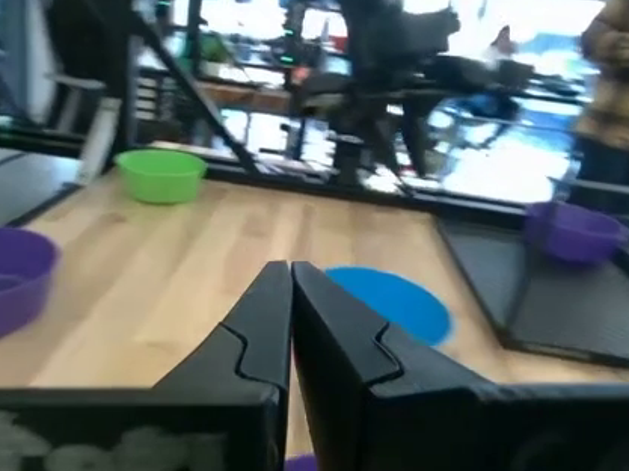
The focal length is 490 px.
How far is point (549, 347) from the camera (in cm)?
42.4
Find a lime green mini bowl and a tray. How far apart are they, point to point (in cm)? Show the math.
Lime green mini bowl: pixel (168, 190), depth ≈ 64.9 cm
Tray: pixel (607, 314), depth ≈ 49.6 cm
Difference across the image ≈ 49.3 cm
Depth difference = 64.9 − 49.6 = 15.3 cm
Total distance = √(difference across the image² + depth difference²) = √(49.3² + 15.3²) = 51.6 cm
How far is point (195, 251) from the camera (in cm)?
54.1
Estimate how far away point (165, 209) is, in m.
0.646
